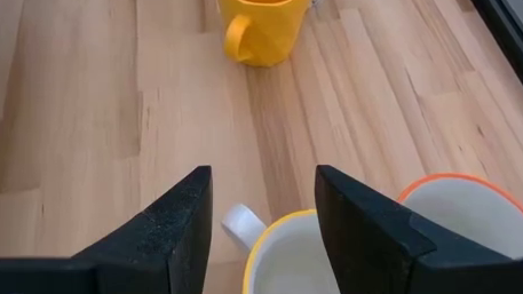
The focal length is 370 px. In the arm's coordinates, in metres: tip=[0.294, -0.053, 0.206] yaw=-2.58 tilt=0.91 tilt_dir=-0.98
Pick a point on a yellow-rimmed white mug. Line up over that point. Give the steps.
Yellow-rimmed white mug: at (299, 268)
Spot straight below the gripper: (262, 253)
Offset right in the image: about 0.024 m
Offset up in the image: about -0.001 m
Image right, in the arm's axes = (cos(yaw), sin(yaw)) = (cos(-2.58), sin(-2.58)) = (-0.846, -0.533)
Image up, in the arm's axes = (-sin(yaw), cos(yaw)) = (0.533, -0.846)
Move = offset right * image right + offset up * image up = 0.024 * (-0.846, -0.533) + (-0.001) * (0.533, -0.846) = (-0.021, -0.012) m
Target = tip + move = (0.294, -0.053) + (-0.021, -0.012) = (0.273, -0.065) m
Distance to move = sqrt((-0.021)^2 + (-0.012)^2) = 0.024 m
Already lined up (within 0.02 m)? 0.024 >= 0.02, so no
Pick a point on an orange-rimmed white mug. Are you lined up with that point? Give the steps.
Orange-rimmed white mug: at (465, 222)
Spot straight below the gripper: (262, 253)
Offset right in the image: about 0.128 m
Offset up in the image: about 0.021 m
Image right, in the arm's axes = (cos(yaw), sin(yaw)) = (cos(-2.58), sin(-2.58)) = (-0.846, -0.533)
Image up, in the arm's axes = (-sin(yaw), cos(yaw)) = (0.533, -0.846)
Move = offset right * image right + offset up * image up = 0.128 * (-0.846, -0.533) + 0.021 * (0.533, -0.846) = (-0.097, -0.086) m
Target = tip + move = (0.294, -0.053) + (-0.097, -0.086) = (0.197, -0.139) m
Distance to move = sqrt((-0.097)^2 + (-0.086)^2) = 0.130 m
Lined up (within 0.02 m)? 0.130 >= 0.02, so no
